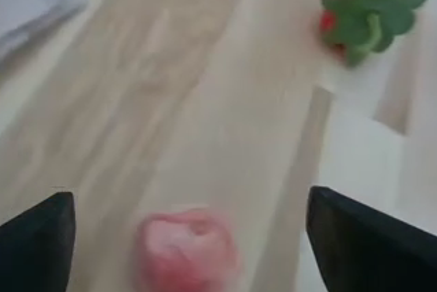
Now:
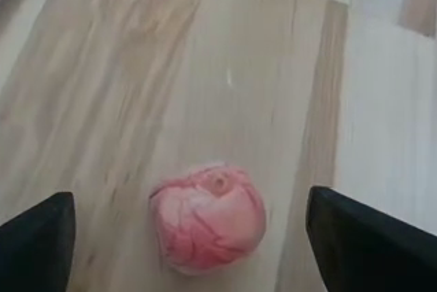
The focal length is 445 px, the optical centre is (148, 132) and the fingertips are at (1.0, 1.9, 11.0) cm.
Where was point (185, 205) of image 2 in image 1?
[169, 237]
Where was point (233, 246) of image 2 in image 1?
[206, 280]
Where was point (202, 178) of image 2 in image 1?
[187, 217]
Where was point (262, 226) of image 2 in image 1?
[233, 269]
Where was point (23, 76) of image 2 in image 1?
[41, 102]
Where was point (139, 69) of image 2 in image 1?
[143, 115]
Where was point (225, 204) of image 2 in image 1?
[204, 243]
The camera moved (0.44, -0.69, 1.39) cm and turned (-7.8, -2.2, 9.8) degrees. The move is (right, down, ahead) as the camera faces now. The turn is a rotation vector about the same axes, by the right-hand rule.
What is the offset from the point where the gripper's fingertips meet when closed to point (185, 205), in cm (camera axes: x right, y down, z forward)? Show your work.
Match in image 1: (169, 237)
Lens distortion: small
Corrected for the turn = (169, 237) rotated by (7.8, 2.2, -9.8) degrees = (198, 169)
Disparity in y = 169 - 205 = -36 px
Pixels from centre = 169 - 132 = 37 px
Depth = (focal length * move down - pixels from centre * move ahead) / disparity = (445 * (-0.69) - 37 * 1.39) / (-36) = (-307.05 - 51.43) / (-36) = -358.48 / (-36) = 10.0 cm
Right of the camera = (x - centre x) * depth / focal length = (185 - 148) * 10.0 / 445 = 0.8 cm
Down from the camera = (y - centre y) * depth / focal length = (205 - 132) * 10.0 / 445 = 1.6 cm
From the fingertips = (right, down, depth) - fingertips = (0.8, 1.6, 10.0) - (1.0, 1.9, 11.0) = (-0.2, -0.3, -1.0) cm
Between the fingers? yes
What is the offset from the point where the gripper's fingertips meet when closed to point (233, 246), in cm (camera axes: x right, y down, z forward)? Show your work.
Match in image 1: (206, 280)
Lens distortion: small
Corrected for the turn = (206, 280) rotated by (7.8, 2.2, -9.8) degrees = (240, 203)
Disparity in y = 203 - 246 = -43 px
Pixels from centre = 203 - 132 = 71 px
Depth = (focal length * move down - pixels from centre * move ahead) / disparity = (445 * (-0.69) - 71 * 1.39) / (-43) = (-307.05 - 98.69) / (-43) = -405.74 / (-43) = 9.4 cm
Right of the camera = (x - centre x) * depth / focal length = (233 - 148) * 9.4 / 445 = 1.8 cm
Down from the camera = (y - centre y) * depth / focal length = (246 - 132) * 9.4 / 445 = 2.4 cm
From the fingertips = (right, down, depth) - fingertips = (1.8, 2.4, 9.4) - (1.0, 1.9, 11.0) = (0.8, 0.5, -1.6) cm
Between the fingers? yes
